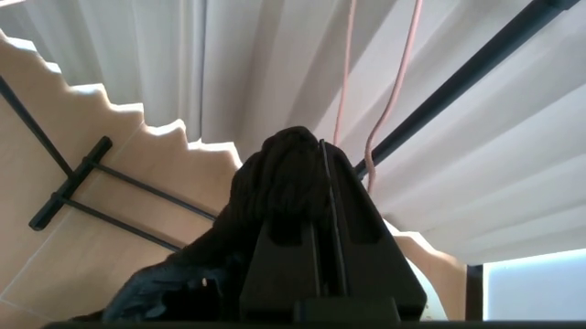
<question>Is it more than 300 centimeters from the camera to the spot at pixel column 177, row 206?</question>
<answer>No.</answer>
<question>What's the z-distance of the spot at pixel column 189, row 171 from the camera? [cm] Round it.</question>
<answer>128 centimeters.</answer>
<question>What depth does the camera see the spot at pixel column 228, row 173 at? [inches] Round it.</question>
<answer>52 inches.</answer>
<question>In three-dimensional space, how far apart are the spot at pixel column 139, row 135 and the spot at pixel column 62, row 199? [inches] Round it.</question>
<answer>15 inches.</answer>
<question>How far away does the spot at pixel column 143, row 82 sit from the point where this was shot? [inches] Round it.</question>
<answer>42 inches.</answer>
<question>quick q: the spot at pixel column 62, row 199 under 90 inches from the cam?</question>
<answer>Yes.</answer>
